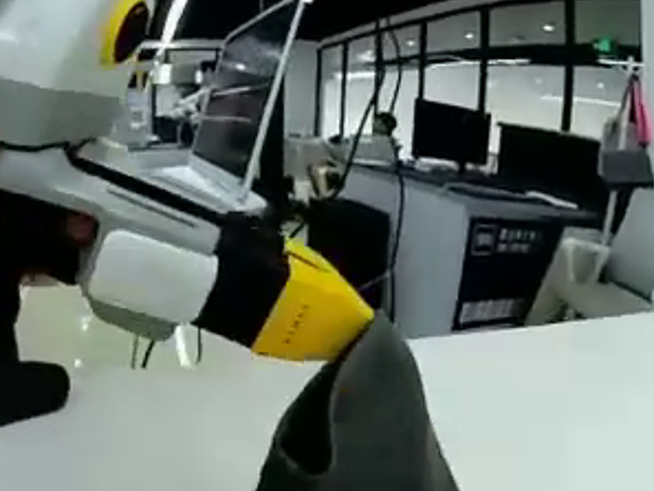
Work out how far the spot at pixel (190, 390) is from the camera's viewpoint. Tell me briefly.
Its depth is about 36.6 cm.
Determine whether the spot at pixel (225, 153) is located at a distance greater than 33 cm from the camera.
yes
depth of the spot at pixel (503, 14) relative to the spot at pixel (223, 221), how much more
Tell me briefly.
It's 356.5 cm farther away.
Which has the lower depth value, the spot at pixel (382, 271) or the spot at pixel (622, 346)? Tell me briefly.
The spot at pixel (622, 346) sits closer.
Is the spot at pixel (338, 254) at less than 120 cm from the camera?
no
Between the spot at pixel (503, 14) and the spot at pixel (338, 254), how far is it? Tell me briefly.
Just about 298.1 cm.
